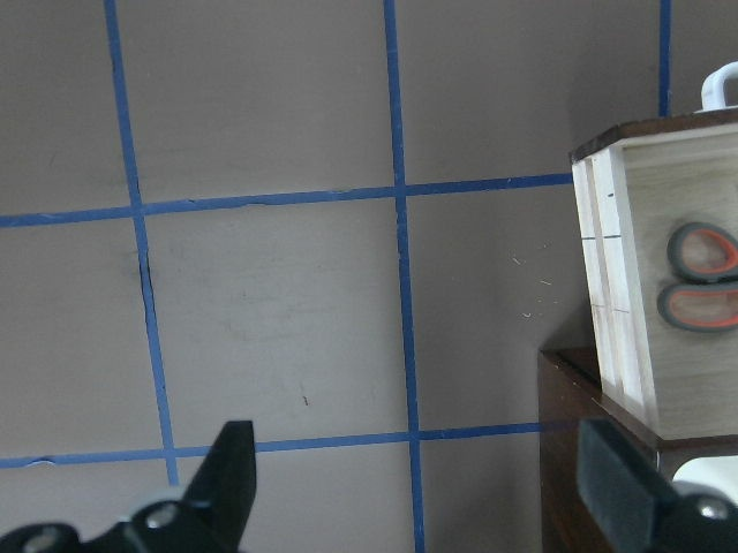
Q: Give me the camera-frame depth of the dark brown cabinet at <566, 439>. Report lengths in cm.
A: Maybe 45.7 cm.
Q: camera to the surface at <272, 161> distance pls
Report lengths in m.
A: About 0.485 m.
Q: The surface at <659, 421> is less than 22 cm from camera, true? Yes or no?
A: No.
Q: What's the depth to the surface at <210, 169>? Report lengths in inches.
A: About 19.1 in.
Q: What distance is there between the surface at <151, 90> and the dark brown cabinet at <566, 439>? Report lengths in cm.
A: I'd say 47.7 cm.
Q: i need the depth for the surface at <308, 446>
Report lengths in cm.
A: The depth is 51.5 cm.
